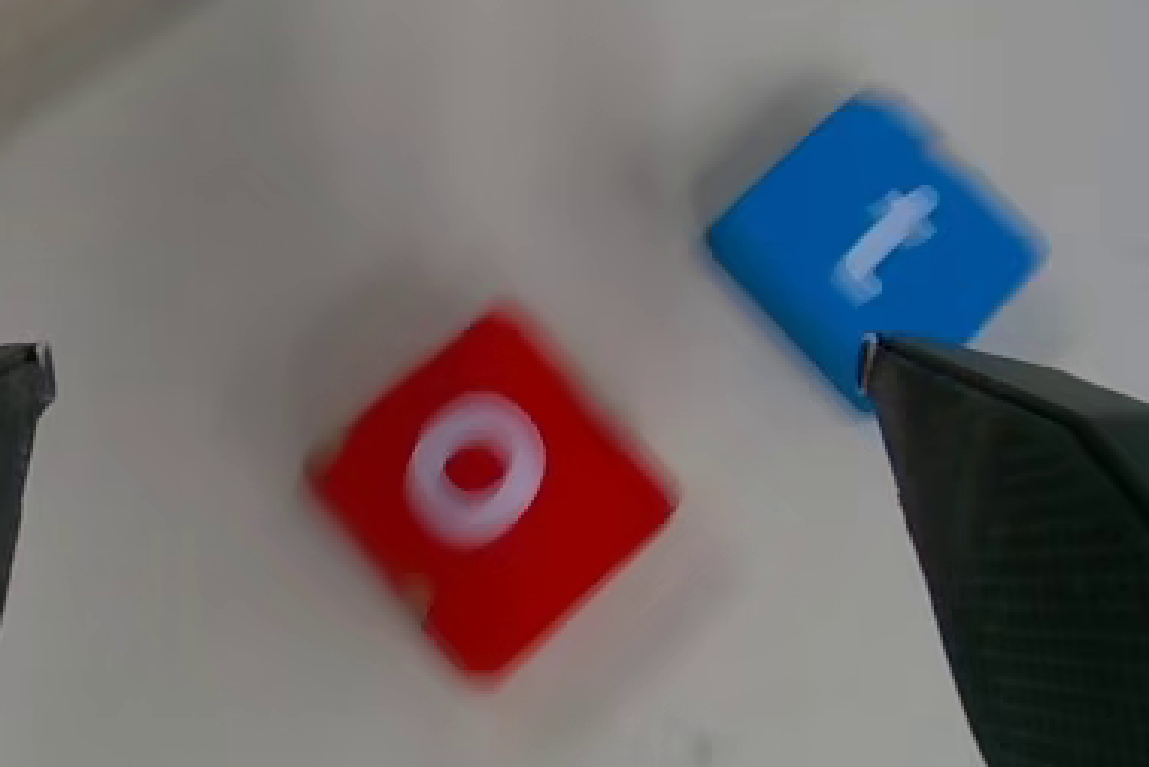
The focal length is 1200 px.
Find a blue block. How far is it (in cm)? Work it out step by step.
Location: (868, 234)
Edge pixels: (787, 332), (961, 167)
Size in the image = √((961 − 787)² + (332 − 167)²) = 240 px
Actual size ≈ 3.1 cm
Depth = focal length × actual size / size in the image = 1200 × 3.1 / 240 = 15.5 cm
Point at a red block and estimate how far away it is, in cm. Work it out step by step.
Location: (486, 486)
Edge pixels: (395, 385), (583, 599)
Size in the image = √((583 − 395)² + (599 − 385)²) = 285 px
Actual size ≈ 3.2 cm
Depth = focal length × actual size / size in the image = 1200 × 3.2 / 285 = 13.5 cm
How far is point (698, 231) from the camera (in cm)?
15.4
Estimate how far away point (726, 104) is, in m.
0.16
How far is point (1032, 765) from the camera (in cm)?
7.9
